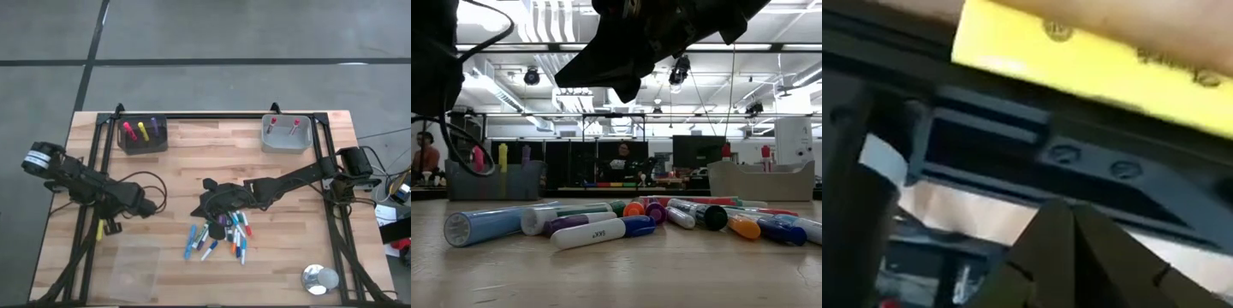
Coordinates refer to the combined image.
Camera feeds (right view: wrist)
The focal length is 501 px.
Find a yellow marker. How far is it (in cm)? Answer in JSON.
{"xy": [1149, 79], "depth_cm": 13.6}
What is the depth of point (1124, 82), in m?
0.135
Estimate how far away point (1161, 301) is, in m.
0.065
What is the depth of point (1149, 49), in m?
0.144
